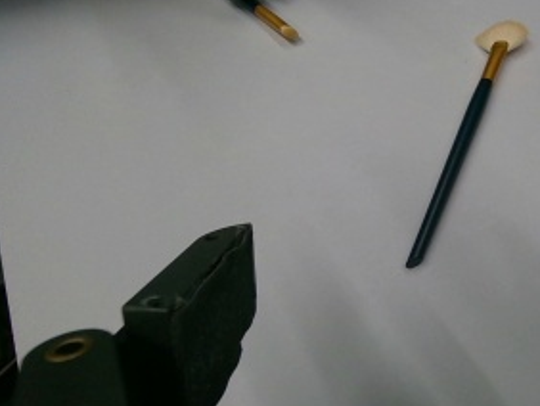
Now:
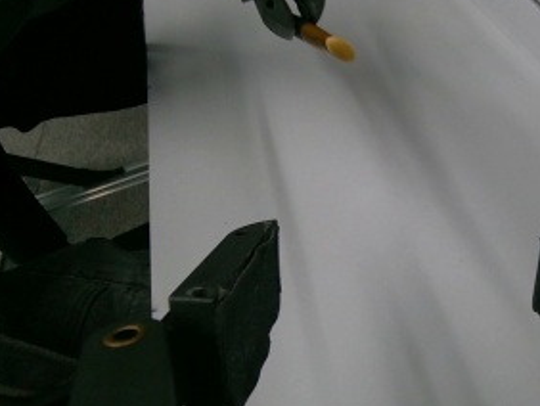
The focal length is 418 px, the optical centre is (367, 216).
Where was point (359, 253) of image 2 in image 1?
[205, 91]
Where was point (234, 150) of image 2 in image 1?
[71, 44]
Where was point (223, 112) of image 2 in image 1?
[54, 19]
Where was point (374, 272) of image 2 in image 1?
[220, 100]
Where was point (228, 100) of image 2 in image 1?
[60, 10]
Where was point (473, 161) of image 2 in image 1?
[303, 18]
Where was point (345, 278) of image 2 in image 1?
[193, 109]
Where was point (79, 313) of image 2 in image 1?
out of view
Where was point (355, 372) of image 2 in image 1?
[207, 165]
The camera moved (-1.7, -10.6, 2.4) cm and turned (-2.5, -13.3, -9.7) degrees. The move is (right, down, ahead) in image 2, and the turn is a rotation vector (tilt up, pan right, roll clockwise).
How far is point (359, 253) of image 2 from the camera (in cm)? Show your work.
In image 1: (205, 91)
Lens distortion: small
Corrected for the turn = (205, 91) rotated by (2.5, 13.3, 9.7) degrees = (331, 62)
Shift in y = 62 - 253 = -191 px
Pixels from centre = 62 - 216 = -154 px
Depth = (focal length * move down - pixels from centre * move ahead) / shift = (418 * (-10.6) - (-154) * 2.4) / (-191) = (-4430.8 - (-369.6)) / (-191) = -4061.2 / (-191) = 21.3 cm
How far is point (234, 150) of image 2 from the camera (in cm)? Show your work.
In image 1: (71, 44)
Lens distortion: small
Corrected for the turn = (71, 44) rotated by (2.5, 13.3, 9.7) degrees = (223, 8)
Shift in y = 8 - 150 = -142 px
Pixels from centre = 8 - 216 = -208 px
Depth = (focal length * move down - pixels from centre * move ahead) / shift = (418 * (-10.6) - (-208) * 2.4) / (-142) = (-4430.8 - (-499.2)) / (-142) = -3931.6 / (-142) = 27.7 cm
